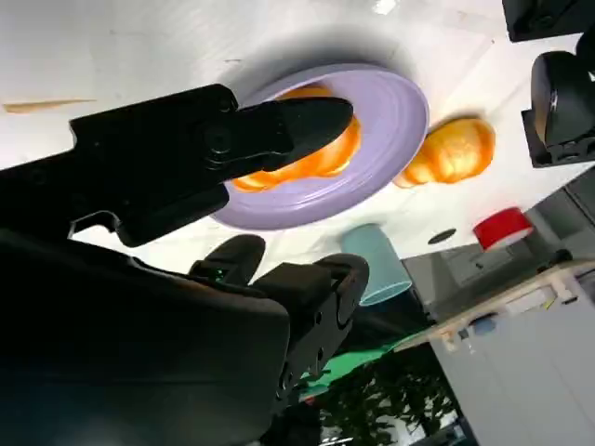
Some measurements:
What depth would a depth sensor at the camera report for the spot at pixel x=486, y=123? No need to be exact.
Answer: 352 mm
Work out how far the spot at pixel x=384, y=287 is from the camera's viewpoint. No need to be exact.
Answer: 468 mm
Give me the range from the camera to the spot at pixel x=418, y=223. No need to be exact.
Answer: 583 mm
Estimate the distance from the camera to the spot at pixel x=436, y=43. No need to be exact.
Answer: 258 mm
how much farther is the spot at pixel x=495, y=85 compared to the spot at pixel x=72, y=102
No need to be exact.
Answer: 126 mm
the depth at the spot at pixel x=184, y=62? No need to be exact.
Answer: 204 mm
What's the as-the-crow-flies distance from the spot at pixel x=184, y=62 to the spot at pixel x=72, y=102? No need to be exact.
Answer: 66 mm
